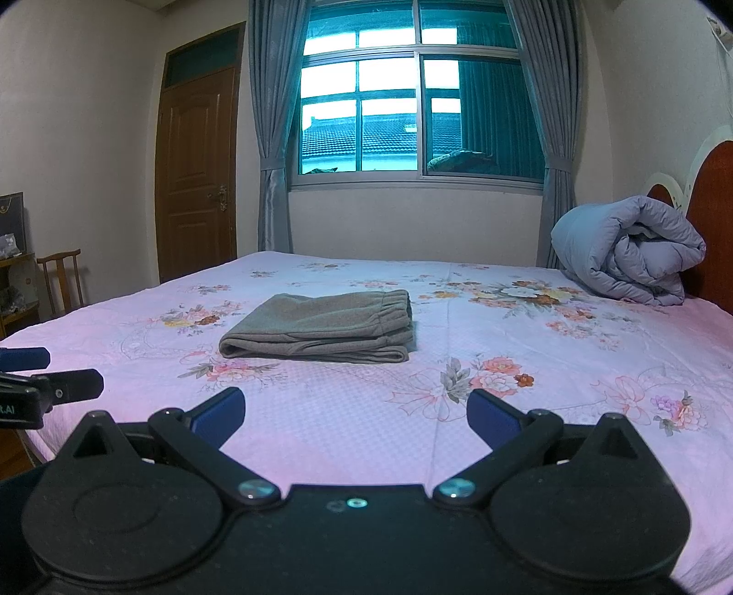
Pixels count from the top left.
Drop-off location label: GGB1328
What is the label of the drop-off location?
GGB1328
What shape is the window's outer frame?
Roughly rectangular
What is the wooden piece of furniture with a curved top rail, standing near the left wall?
Chair
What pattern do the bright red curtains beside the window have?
The curtains are grey-blue, not red, and look plain.
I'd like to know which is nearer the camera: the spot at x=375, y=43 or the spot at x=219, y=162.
the spot at x=375, y=43
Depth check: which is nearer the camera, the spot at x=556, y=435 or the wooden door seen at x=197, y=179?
the spot at x=556, y=435
